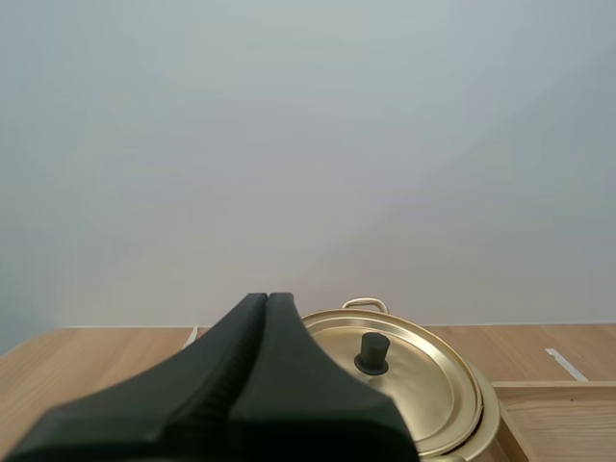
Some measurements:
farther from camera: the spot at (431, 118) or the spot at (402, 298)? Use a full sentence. Looking at the spot at (431, 118) and the spot at (402, 298), the one further back is the spot at (402, 298).
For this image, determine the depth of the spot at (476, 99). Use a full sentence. From the viewpoint of this photo, the spot at (476, 99) is 433mm away.
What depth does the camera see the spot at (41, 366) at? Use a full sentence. The distance between the lens and the spot at (41, 366) is 430mm.
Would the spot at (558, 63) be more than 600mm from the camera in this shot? No
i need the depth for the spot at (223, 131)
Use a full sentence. In camera coordinates, the spot at (223, 131) has a depth of 438mm.
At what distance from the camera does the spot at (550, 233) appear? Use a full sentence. The estimated depth of the spot at (550, 233) from the camera is 480mm.
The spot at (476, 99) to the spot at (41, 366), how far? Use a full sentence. The real-world distance between the spot at (476, 99) and the spot at (41, 366) is approximately 594mm.
